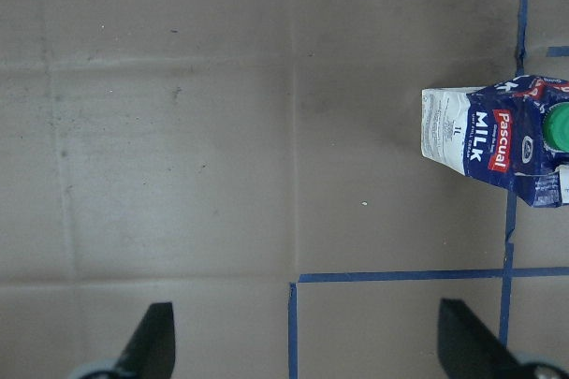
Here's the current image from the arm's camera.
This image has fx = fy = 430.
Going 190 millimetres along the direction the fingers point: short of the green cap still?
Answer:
no
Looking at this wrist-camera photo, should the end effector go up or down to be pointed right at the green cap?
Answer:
up
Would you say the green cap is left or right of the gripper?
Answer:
right
